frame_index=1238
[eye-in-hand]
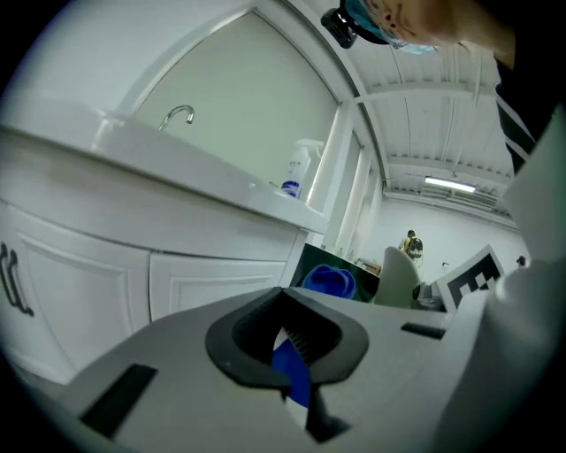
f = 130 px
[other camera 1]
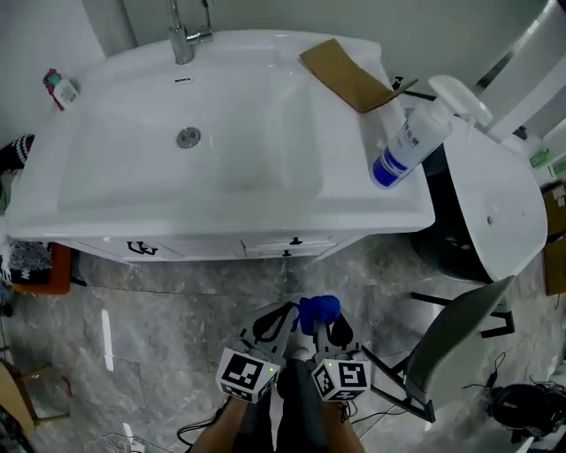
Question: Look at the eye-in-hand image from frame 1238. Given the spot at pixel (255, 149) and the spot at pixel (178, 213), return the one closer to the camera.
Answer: The spot at pixel (178, 213)

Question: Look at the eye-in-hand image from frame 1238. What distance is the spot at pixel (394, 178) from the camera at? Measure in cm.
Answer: 304.8 centimeters

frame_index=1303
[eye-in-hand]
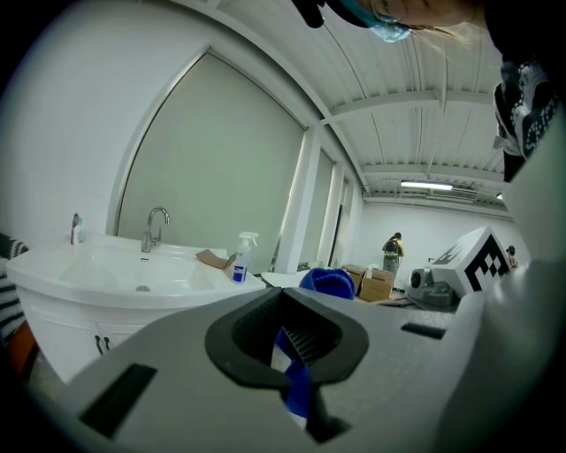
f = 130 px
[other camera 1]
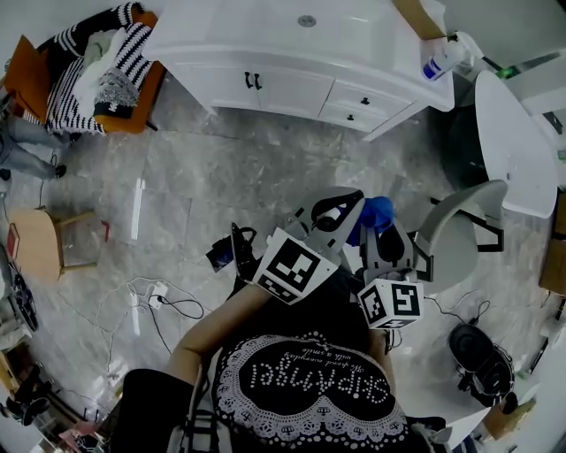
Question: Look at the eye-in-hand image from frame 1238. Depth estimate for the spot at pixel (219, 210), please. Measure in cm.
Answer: 20.5 centimeters

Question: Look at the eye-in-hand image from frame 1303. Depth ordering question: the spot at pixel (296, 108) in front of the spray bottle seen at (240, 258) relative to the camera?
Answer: No

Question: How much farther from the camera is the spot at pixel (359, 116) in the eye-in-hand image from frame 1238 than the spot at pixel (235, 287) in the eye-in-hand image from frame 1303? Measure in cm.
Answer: 106.0 centimeters

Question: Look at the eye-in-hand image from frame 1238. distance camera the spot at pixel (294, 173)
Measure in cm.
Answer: 36.8 centimeters

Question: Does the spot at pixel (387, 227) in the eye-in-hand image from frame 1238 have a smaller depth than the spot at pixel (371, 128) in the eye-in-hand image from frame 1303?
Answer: No

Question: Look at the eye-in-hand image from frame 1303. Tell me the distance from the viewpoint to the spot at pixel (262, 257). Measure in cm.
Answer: 153.2 centimeters

